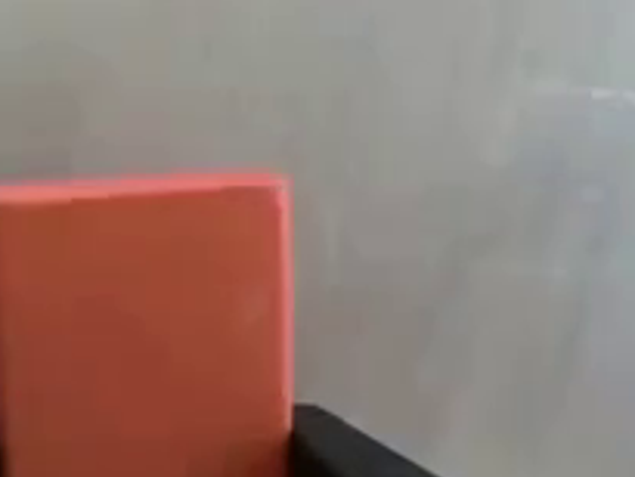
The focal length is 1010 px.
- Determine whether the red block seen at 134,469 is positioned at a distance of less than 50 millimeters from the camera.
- No
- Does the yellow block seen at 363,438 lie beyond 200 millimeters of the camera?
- I can't spot any yellow block.
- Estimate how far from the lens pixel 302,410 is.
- 111 millimeters, roughly.
